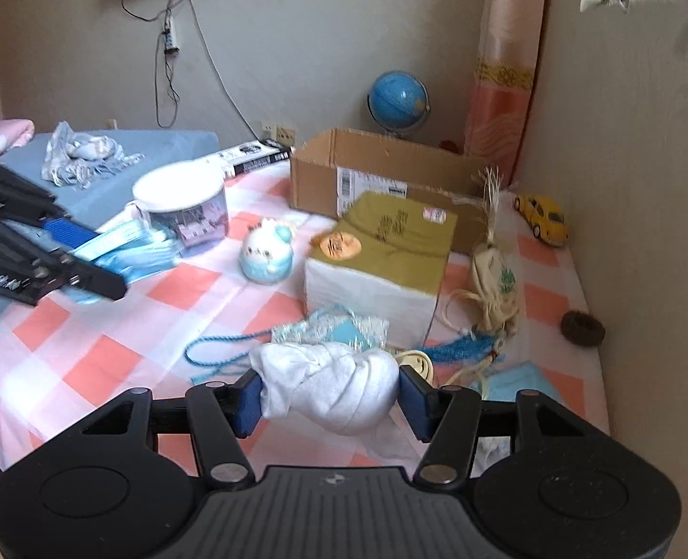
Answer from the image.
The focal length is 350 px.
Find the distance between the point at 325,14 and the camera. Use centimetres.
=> 107.5 centimetres
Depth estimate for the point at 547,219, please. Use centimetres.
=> 40.7 centimetres
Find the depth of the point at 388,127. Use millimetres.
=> 1141 millimetres
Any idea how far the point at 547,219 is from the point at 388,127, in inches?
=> 34.0 inches
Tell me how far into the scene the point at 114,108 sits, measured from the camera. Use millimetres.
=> 1549 millimetres
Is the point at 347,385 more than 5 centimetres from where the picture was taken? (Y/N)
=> Y
